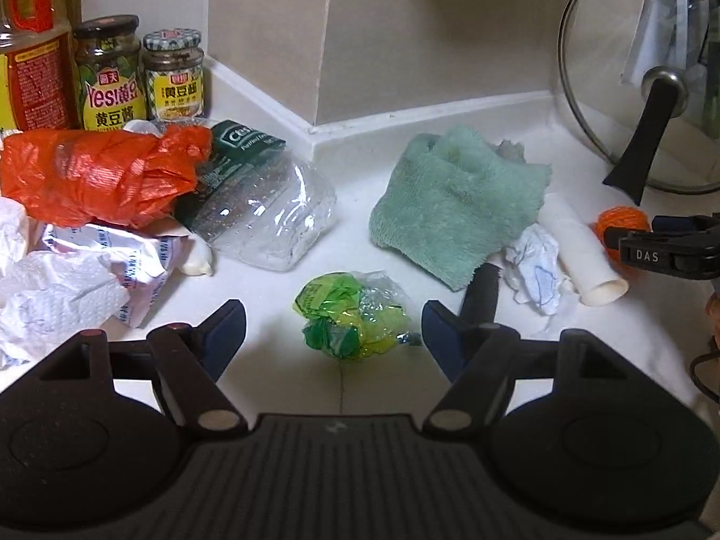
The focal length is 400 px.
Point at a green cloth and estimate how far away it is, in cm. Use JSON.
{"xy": [459, 199], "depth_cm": 22.1}
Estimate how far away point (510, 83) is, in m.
0.432
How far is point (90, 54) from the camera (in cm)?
28.3
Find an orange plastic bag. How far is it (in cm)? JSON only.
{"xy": [69, 178], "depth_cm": 18.4}
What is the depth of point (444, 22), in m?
0.304
